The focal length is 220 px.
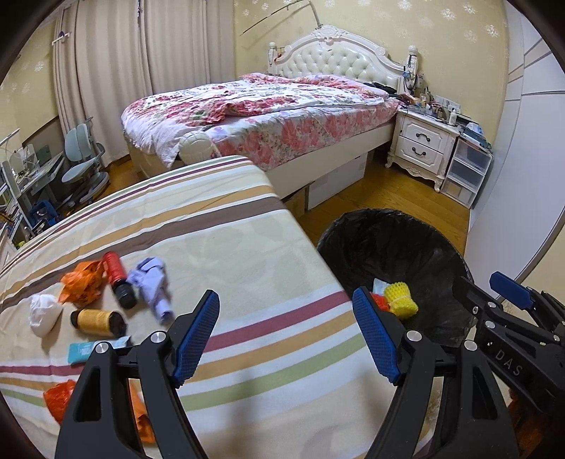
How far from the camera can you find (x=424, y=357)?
56 millimetres

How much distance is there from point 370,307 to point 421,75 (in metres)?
2.23

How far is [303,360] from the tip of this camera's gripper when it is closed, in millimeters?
56

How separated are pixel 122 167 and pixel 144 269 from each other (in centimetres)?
271.1

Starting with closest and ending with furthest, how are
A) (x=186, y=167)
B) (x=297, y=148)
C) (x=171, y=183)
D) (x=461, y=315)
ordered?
(x=461, y=315), (x=171, y=183), (x=186, y=167), (x=297, y=148)

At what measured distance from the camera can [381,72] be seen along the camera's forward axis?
147.0 centimetres

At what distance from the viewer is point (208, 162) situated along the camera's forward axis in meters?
0.36

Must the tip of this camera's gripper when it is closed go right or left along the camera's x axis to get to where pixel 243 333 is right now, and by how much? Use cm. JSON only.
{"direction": "left", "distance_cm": 3.2}

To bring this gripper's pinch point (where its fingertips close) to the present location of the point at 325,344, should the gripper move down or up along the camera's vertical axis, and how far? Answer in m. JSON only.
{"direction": "down", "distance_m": 0.046}

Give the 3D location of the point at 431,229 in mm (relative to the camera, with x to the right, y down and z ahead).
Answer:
(268, -15, 332)

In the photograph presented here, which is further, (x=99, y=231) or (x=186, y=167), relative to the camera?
(x=186, y=167)

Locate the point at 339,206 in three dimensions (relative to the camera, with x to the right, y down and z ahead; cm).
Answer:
(33.5, -19.6, 131.0)

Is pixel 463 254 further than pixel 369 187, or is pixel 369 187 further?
pixel 369 187

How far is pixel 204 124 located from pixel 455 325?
77.9 cm

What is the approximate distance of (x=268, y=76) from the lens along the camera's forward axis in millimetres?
1845

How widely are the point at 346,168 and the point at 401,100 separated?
0.95 m

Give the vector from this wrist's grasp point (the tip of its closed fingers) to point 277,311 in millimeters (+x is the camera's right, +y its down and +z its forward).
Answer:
(-6, 25, 35)

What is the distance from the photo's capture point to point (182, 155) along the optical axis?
0.49m

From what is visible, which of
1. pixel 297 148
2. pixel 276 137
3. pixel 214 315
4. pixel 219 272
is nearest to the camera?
pixel 214 315

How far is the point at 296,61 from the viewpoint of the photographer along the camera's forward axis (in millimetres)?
1971

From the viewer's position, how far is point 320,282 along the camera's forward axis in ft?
0.62

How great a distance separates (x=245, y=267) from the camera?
197mm

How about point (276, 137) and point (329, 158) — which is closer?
point (276, 137)

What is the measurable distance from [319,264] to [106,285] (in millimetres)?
230

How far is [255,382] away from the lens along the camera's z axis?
12.4 centimetres

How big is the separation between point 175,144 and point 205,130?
104 millimetres

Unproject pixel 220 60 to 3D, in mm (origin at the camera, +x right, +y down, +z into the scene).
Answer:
(-909, -2495, 2191)
